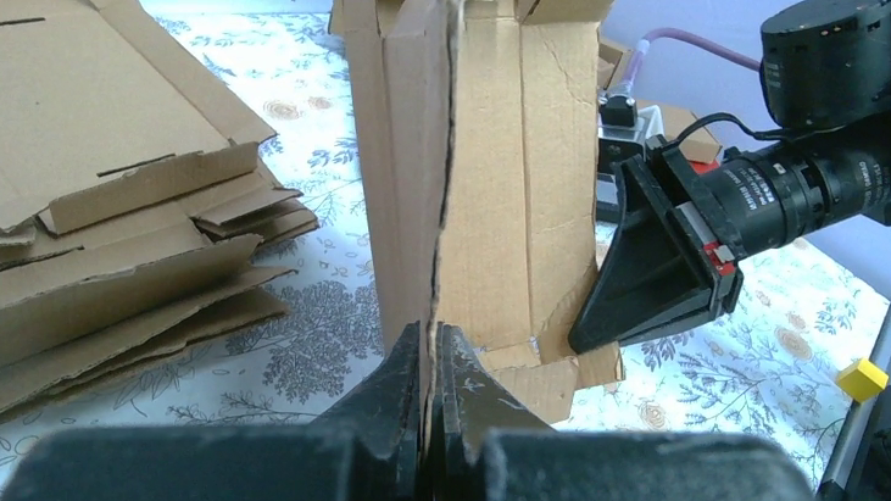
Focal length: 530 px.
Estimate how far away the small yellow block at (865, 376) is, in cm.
46.2
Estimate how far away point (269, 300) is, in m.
0.301
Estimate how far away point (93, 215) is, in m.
0.298
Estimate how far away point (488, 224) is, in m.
0.260
